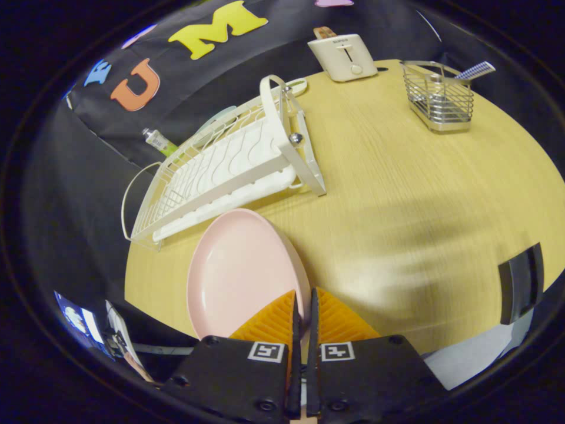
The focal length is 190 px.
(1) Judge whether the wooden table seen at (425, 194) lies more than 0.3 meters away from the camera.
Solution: Nope.
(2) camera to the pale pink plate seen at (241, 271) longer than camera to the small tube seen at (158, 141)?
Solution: Nope.
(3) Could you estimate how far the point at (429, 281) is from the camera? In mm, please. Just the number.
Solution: 106
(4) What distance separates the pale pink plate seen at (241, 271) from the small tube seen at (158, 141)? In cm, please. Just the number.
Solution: 62.6
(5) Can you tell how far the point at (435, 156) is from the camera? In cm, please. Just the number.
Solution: 15.4
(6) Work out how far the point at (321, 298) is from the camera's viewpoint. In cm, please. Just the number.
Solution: 11.7
